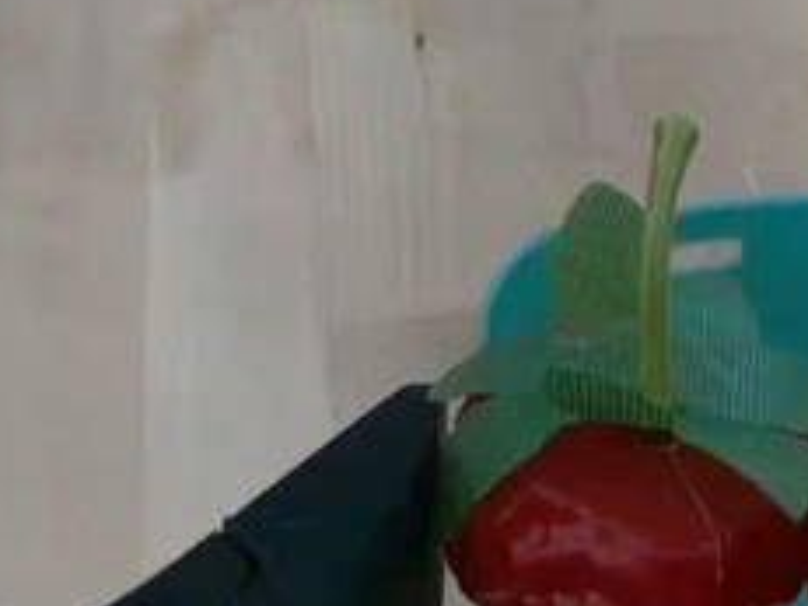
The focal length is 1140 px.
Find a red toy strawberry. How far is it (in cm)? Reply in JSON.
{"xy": [645, 495], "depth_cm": 8.2}
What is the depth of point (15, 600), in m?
0.260
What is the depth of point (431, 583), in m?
0.093
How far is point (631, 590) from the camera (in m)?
0.080
